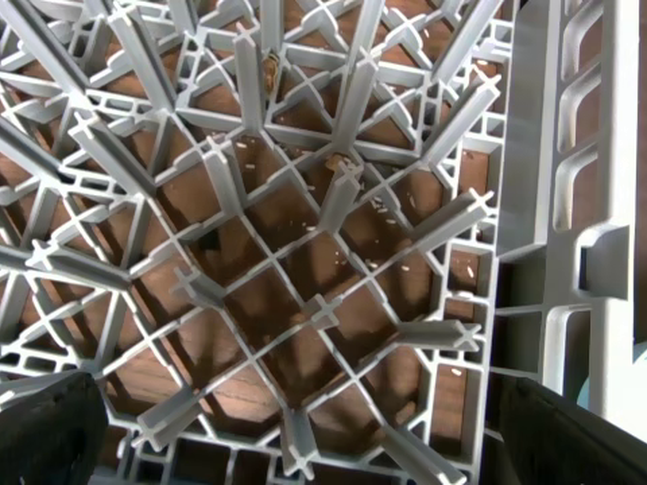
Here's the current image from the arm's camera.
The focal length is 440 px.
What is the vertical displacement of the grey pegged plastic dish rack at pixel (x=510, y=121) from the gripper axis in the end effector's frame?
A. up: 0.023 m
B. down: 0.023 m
A. up: 0.023 m

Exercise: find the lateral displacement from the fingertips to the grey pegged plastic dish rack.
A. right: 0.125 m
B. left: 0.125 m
A. right: 0.125 m

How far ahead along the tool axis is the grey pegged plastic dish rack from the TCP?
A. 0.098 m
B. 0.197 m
B. 0.197 m

